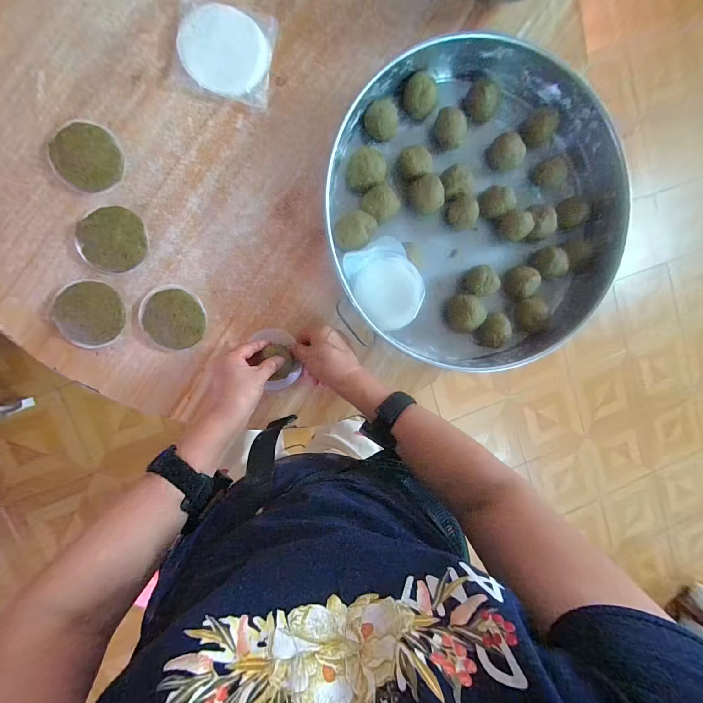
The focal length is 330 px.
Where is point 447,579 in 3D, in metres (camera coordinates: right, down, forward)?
(0.057, 0.135, 0.196)

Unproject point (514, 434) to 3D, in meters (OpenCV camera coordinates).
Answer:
(0.741, 0.375, 1.502)

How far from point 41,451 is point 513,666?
1.533m

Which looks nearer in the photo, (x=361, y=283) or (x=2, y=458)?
(x=361, y=283)

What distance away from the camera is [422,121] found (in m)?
0.487

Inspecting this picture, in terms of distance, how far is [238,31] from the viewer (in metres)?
0.430

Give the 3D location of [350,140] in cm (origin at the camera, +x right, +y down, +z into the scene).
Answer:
(-0.2, -29.3, 46.1)

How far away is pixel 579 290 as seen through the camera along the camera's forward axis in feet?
1.745

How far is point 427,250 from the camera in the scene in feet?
1.672

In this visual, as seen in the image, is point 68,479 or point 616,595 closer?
point 616,595

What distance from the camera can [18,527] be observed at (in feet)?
3.755

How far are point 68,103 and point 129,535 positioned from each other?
523 millimetres

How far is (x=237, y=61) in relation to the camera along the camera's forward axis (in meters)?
0.433

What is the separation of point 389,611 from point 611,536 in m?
2.063

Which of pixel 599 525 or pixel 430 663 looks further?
pixel 599 525

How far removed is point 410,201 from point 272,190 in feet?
0.654

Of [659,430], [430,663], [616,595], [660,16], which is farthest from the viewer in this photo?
[659,430]

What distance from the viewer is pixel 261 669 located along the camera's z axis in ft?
0.510

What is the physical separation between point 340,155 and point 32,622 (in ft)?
1.788

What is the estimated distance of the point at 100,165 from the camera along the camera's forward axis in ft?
1.396

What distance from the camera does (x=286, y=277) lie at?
0.478m

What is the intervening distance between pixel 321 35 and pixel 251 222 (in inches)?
10.82

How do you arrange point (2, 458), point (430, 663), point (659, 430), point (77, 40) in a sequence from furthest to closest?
point (659, 430)
point (2, 458)
point (77, 40)
point (430, 663)
